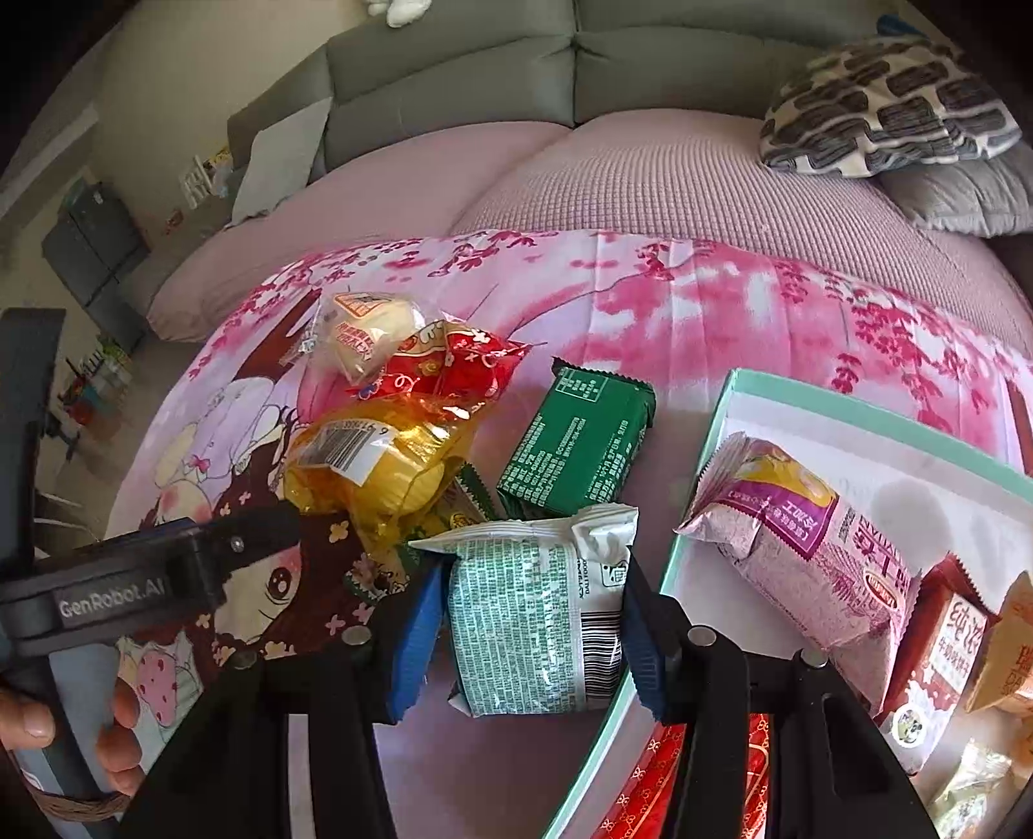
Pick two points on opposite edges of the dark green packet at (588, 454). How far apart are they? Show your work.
Real size ≈ 4.1 cm
Endpoints: (528, 427), (628, 473)
Size in the image = sqrt((628 - 528)^2 + (473 - 427)^2) = 110 px
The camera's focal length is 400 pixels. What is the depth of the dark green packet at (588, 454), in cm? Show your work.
Distance from the camera = focal length * real size / size in the image = 400 * 4.1 / 110 = 14.9 cm
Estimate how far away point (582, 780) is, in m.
0.08
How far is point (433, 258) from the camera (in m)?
0.29
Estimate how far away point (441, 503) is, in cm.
14.9
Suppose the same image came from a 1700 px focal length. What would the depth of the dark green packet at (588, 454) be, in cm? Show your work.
Distance from the camera = focal length * real size / size in the image = 1700 * 4.1 / 110 = 63.4 cm
